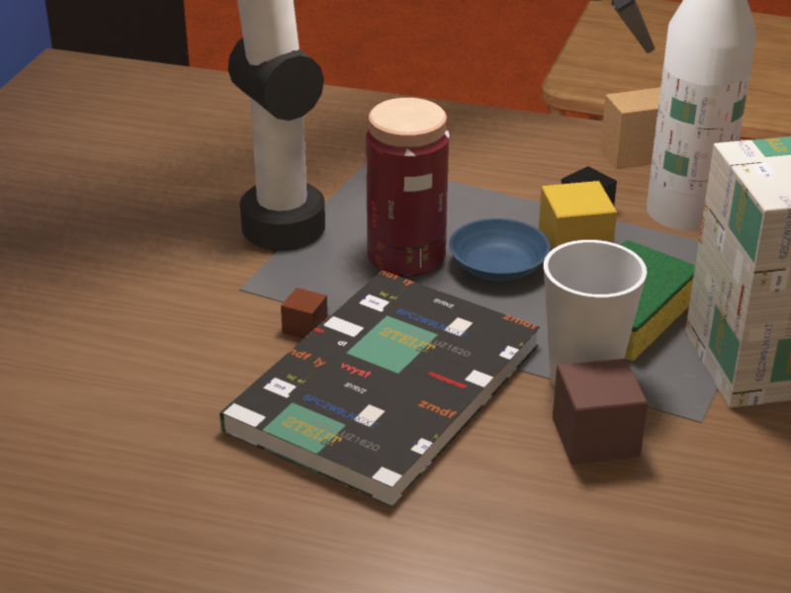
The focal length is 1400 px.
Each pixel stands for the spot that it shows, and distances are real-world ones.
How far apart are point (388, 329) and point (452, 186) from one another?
0.270 meters

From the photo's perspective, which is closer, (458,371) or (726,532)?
(726,532)

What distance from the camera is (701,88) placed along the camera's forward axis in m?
1.219

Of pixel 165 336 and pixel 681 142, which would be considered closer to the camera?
pixel 165 336

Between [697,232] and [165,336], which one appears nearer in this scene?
[165,336]

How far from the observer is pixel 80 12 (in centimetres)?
238.0

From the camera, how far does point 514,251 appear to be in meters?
1.263

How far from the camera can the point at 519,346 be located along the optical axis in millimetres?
1122

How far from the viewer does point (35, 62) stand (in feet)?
5.222

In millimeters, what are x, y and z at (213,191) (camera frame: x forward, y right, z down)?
(1360, -177, -102)

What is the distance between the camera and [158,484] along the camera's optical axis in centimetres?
101.9

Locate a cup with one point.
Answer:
[588,315]

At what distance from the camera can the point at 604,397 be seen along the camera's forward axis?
1017mm

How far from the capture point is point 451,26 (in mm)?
3474

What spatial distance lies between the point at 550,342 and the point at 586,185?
225mm

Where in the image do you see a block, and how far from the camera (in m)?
(303,312), 1.148 m

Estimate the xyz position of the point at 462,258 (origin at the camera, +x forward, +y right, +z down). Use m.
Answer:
(1.244, 0.059, -0.034)

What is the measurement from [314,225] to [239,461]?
0.979 feet

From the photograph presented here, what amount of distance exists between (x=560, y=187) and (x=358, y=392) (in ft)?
1.013
